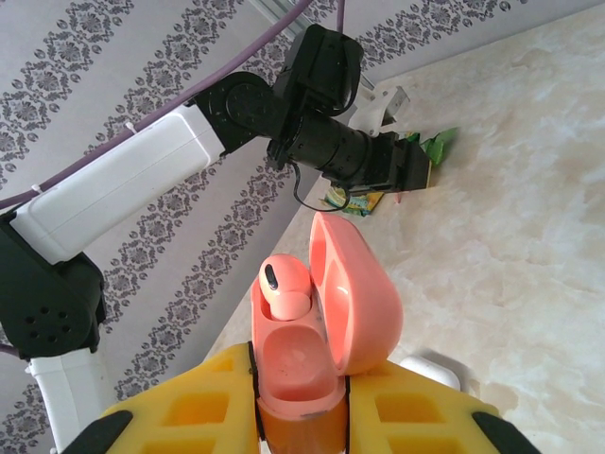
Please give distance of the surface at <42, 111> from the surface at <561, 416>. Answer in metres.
0.764 metres
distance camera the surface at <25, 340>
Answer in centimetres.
31.3 centimetres
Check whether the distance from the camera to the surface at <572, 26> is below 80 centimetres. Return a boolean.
true
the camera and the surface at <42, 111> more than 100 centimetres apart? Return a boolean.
false
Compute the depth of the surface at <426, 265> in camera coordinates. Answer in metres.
0.400 metres
